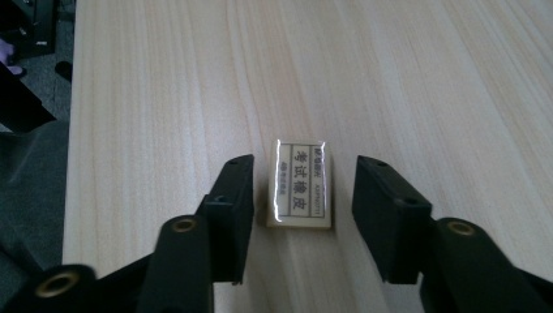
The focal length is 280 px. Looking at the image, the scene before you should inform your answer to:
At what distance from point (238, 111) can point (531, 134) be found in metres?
0.126

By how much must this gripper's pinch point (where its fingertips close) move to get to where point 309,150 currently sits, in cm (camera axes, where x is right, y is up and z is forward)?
(0.4, 0.9, -0.6)

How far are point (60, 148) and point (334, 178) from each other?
0.217 meters

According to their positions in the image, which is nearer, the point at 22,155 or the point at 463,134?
the point at 463,134

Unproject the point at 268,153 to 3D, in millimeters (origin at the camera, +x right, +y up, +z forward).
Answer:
(-3, 1, 121)

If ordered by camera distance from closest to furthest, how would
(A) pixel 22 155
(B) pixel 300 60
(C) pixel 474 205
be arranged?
(C) pixel 474 205 → (B) pixel 300 60 → (A) pixel 22 155

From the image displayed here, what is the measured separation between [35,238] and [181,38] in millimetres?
171

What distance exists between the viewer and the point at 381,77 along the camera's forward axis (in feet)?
0.429

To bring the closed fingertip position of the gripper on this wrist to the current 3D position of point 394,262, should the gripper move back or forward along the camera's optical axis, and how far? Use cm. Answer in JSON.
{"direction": "back", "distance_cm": 4.2}

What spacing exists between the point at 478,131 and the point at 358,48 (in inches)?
2.54

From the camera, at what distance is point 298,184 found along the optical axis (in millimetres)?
102

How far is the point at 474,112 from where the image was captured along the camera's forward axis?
123 mm

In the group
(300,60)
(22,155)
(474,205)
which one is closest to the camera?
(474,205)

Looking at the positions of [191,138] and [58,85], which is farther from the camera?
[58,85]

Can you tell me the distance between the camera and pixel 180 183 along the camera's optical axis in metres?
0.117

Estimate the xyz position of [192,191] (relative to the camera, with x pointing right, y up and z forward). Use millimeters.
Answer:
(-34, -14, 116)

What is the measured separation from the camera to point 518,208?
0.109 meters

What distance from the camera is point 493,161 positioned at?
116 millimetres

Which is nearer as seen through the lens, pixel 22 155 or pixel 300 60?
pixel 300 60

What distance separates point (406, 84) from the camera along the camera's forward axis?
129mm

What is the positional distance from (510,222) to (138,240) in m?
0.144

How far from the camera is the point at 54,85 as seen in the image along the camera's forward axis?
89.5 centimetres

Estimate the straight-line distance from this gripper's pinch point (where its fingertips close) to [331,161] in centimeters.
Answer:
1.6

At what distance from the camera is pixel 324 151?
0.106 metres

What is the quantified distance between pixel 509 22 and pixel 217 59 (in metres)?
0.145

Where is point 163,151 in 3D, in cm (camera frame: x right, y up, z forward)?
(-4.8, 0.2, 12.2)

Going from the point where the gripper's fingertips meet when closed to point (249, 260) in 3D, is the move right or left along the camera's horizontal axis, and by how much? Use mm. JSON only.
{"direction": "left", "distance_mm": 19}
